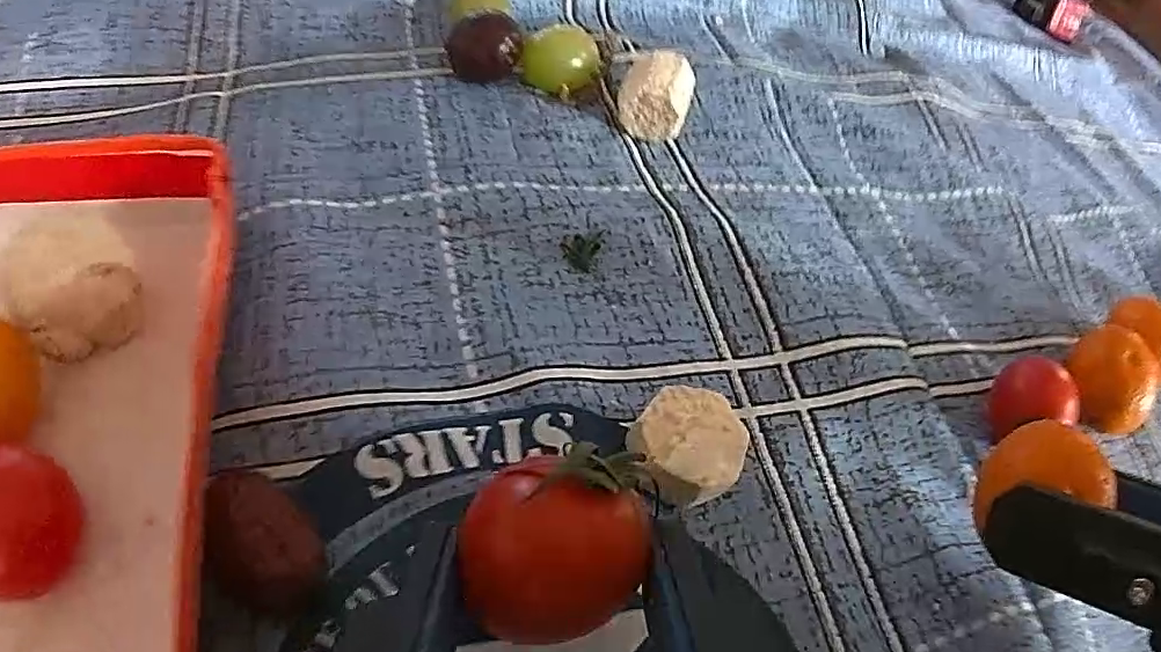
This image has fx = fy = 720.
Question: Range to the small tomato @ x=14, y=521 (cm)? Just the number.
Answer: 10.6

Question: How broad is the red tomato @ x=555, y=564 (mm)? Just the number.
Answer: 31

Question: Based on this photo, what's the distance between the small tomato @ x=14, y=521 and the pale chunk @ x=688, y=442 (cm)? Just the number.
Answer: 14.0

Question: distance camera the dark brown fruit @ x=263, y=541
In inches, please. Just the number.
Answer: 5.0

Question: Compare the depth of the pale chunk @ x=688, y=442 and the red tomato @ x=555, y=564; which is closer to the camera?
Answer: red tomato

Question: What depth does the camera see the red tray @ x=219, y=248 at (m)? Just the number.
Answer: 0.150

